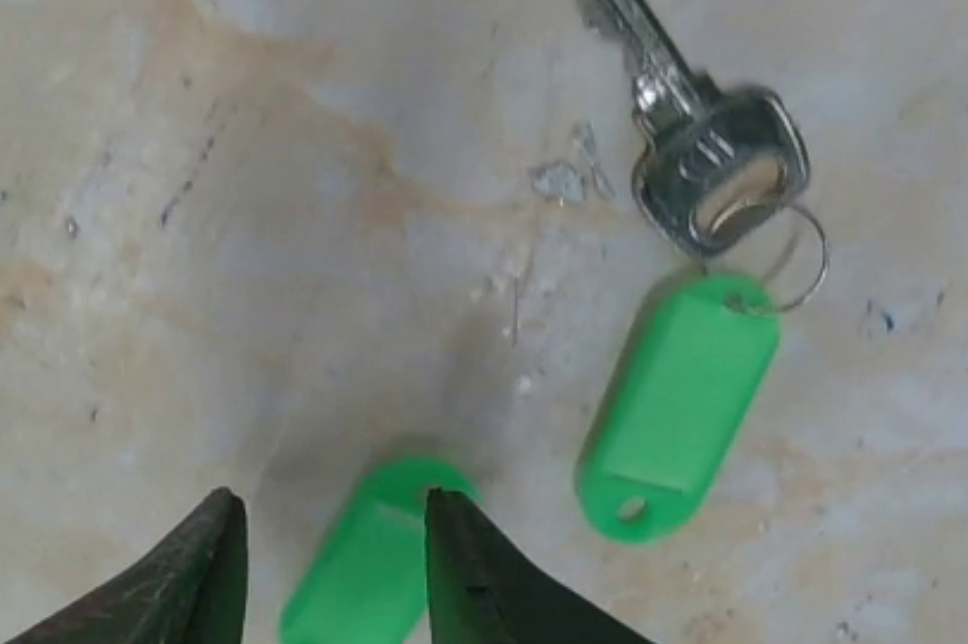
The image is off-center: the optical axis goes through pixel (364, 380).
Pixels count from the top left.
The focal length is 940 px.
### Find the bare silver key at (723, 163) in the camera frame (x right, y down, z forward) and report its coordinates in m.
(0.054, -0.032, 0.139)

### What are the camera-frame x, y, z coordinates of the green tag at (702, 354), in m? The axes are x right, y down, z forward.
(0.053, -0.004, 0.146)

